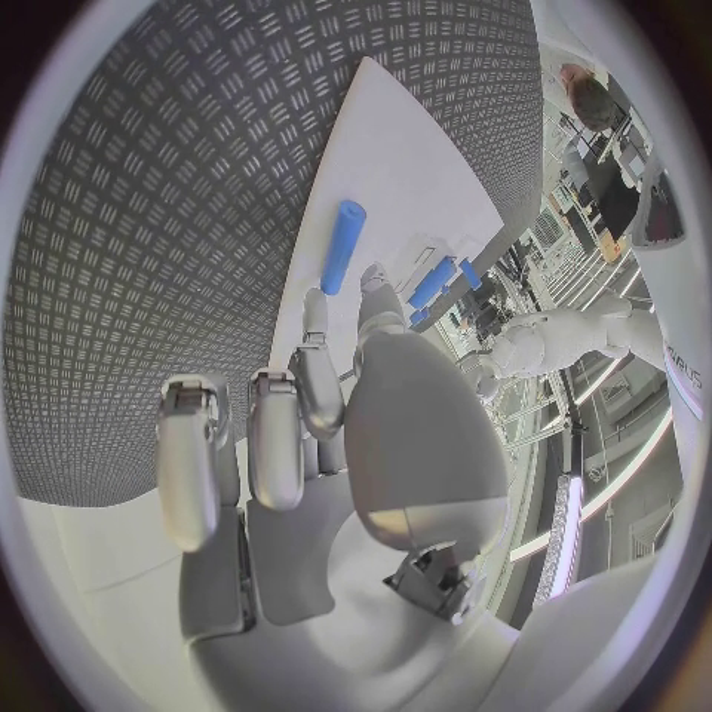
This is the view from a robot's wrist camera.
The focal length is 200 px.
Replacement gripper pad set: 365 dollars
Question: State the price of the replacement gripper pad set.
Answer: 365 dollars

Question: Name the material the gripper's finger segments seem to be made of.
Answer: Smooth metal or hard plastic

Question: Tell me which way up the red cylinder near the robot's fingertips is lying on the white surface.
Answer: The cylinder near the fingertips is blue, not red.

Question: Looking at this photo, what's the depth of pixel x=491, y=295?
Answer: 151.9 cm

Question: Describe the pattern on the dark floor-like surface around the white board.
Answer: It has a repeating pattern of short, light parallel dashes grouped in alternating directions.

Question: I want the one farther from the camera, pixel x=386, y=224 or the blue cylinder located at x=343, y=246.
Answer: pixel x=386, y=224

